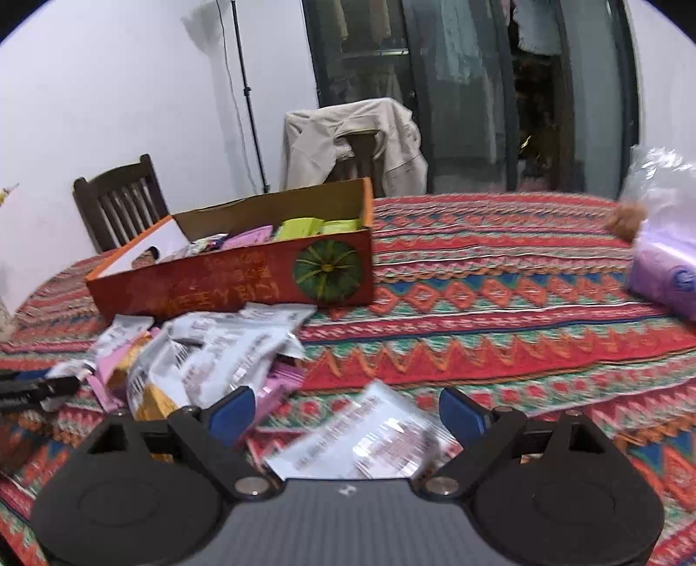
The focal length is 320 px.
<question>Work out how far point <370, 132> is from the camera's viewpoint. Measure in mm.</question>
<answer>The camera is 1037 mm from point <370, 132>.</answer>
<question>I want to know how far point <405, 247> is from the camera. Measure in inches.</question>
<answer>I'd estimate 14.6 in.</answer>
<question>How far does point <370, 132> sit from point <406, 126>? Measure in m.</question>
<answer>Around 0.130 m, point to point.</answer>
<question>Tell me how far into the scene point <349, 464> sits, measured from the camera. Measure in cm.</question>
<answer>It's 14.5 cm away.</answer>
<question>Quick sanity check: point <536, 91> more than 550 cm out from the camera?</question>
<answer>nope</answer>
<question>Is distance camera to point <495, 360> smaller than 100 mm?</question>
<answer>nope</answer>
